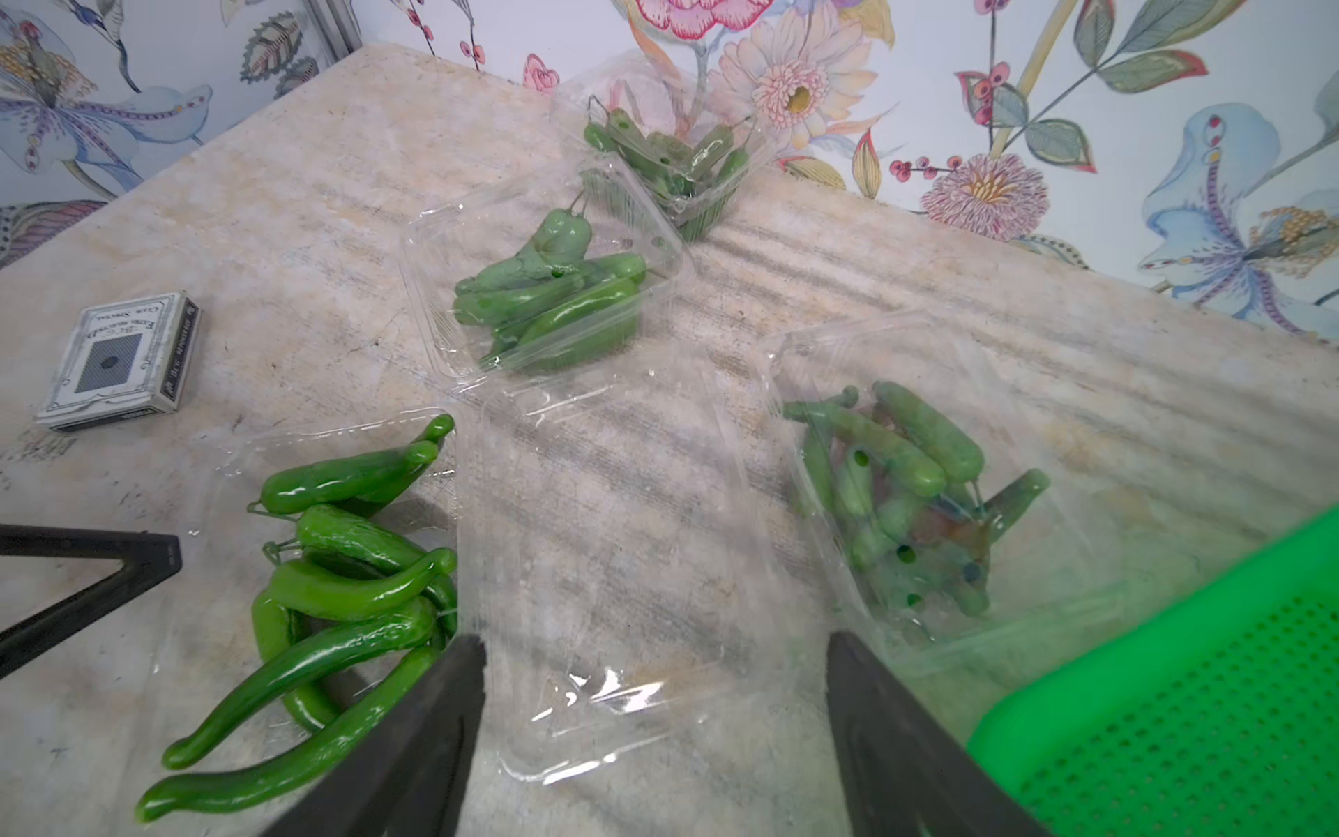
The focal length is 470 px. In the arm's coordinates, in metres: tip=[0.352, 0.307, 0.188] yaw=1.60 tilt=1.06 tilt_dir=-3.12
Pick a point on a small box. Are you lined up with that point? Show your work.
Small box: pixel (119, 362)
Going straight down, the gripper lands at: (648, 713)
Error right in the picture: about -0.349 m
Error up in the picture: about 0.175 m
Picture right, in the arm's axes = (cos(yaw), sin(yaw)) = (cos(1.60), sin(1.60)) = (-0.029, 1.000)
Picture up, in the arm's axes = (-sin(yaw), cos(yaw)) = (-1.000, -0.029)
Move = error right * picture right + error up * picture up = -0.349 * (-0.029, 1.000) + 0.175 * (-1.000, -0.029) = (-0.165, -0.354) m
Target = tip + move = (0.352, 0.307) + (-0.165, -0.354) = (0.187, -0.047) m
Length of the move = sqrt((-0.165)^2 + (-0.354)^2) = 0.391 m
Lined up (within 0.02 m)? 0.391 >= 0.02, so no
